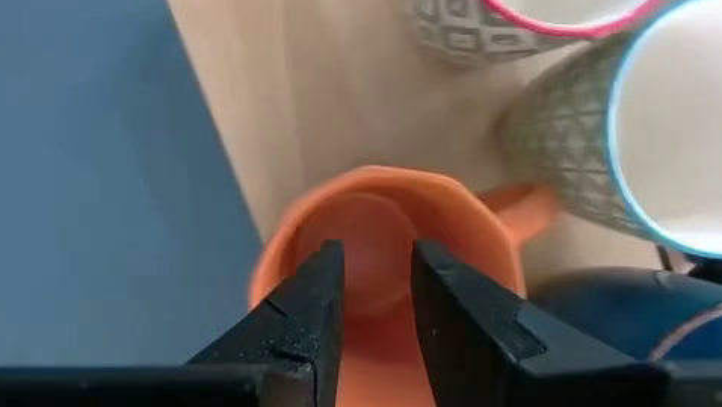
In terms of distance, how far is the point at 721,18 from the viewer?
6.07 inches

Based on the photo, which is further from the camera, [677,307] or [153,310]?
[153,310]

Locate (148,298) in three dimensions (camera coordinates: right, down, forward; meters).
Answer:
(-0.125, 0.056, 0.285)

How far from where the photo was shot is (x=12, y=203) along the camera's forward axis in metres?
0.270

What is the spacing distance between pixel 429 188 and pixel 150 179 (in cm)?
18.6

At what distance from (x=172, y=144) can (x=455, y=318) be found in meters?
0.243

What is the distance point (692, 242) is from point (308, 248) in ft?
0.517

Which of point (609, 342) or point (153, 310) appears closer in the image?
point (609, 342)

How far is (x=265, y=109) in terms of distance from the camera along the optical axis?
0.240m

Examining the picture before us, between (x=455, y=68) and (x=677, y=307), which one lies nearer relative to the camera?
(x=677, y=307)

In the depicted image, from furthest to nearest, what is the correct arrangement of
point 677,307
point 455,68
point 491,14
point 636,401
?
point 455,68 → point 677,307 → point 491,14 → point 636,401

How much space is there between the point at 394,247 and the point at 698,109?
139 mm

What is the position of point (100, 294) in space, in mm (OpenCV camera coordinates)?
(-152, 53, 281)

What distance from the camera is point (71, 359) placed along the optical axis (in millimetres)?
282

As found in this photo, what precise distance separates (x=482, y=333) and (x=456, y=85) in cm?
20.2

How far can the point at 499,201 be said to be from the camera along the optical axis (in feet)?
0.610

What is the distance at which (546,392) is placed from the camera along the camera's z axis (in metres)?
0.052

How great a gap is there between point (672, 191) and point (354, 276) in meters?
0.143

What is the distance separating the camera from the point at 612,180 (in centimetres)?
15.6

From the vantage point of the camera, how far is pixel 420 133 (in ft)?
0.824

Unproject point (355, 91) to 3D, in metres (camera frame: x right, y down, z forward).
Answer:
(-0.003, -0.056, 0.245)

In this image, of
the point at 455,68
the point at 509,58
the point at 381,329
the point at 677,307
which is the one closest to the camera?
the point at 677,307

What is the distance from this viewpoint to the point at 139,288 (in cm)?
28.4
